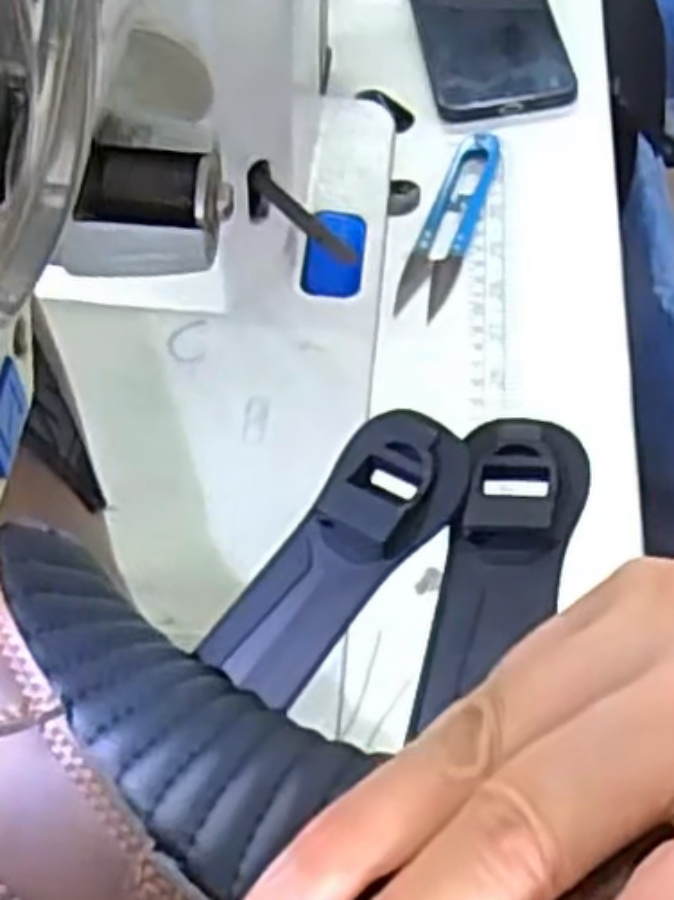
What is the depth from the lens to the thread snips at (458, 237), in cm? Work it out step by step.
Opposite edges: (480, 132), (401, 312)
True span parallel to the image plane ≈ 9.8 cm
Apparent span = √((480 − 401)² + (312 − 132)²) = 197 px
Focal length ≈ 1120 px
Depth = focal length × true span / apparent span = 1120 × 9.8 / 197 = 55.7 cm
